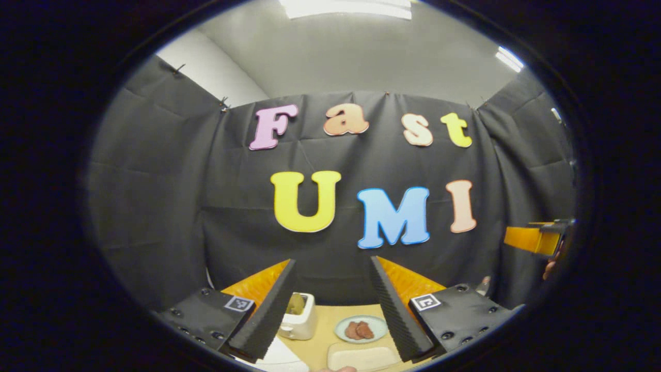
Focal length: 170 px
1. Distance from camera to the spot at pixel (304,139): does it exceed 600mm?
yes
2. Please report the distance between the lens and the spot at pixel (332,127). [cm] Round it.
88cm
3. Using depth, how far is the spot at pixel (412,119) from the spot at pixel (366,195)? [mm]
586mm
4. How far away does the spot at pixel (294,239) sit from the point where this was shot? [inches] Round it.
30in
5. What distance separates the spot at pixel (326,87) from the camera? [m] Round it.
2.17m
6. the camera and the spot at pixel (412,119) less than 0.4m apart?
no
